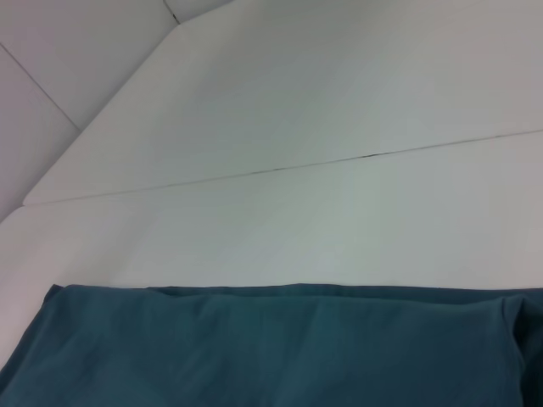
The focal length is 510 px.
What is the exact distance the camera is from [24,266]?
0.720 meters

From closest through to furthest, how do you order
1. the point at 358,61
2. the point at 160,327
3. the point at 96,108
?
the point at 160,327 → the point at 358,61 → the point at 96,108

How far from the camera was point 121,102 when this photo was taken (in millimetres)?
1048

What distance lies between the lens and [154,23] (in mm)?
1224

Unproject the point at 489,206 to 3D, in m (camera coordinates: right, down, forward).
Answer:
(0.153, 0.000, 0.371)

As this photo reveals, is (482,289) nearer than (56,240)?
Yes

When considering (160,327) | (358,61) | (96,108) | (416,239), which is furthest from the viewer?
(96,108)

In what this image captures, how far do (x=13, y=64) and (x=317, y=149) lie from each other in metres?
0.700

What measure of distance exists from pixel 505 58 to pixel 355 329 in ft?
1.013

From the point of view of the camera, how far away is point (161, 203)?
636 mm

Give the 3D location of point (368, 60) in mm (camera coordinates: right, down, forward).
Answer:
(112, -177, 628)

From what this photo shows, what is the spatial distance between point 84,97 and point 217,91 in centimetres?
39.7

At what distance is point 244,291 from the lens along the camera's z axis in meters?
0.437

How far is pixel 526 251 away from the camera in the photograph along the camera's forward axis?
1.083 feet

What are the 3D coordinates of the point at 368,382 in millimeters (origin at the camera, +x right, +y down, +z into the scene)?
(56, 107, 314)

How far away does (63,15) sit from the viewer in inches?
40.78

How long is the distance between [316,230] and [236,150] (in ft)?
0.735

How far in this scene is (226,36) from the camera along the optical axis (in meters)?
1.003

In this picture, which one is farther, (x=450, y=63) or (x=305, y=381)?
(x=450, y=63)

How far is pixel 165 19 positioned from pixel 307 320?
1065 millimetres

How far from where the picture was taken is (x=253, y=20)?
3.243ft

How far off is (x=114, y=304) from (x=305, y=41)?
18.67 inches

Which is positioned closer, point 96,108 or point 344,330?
point 344,330
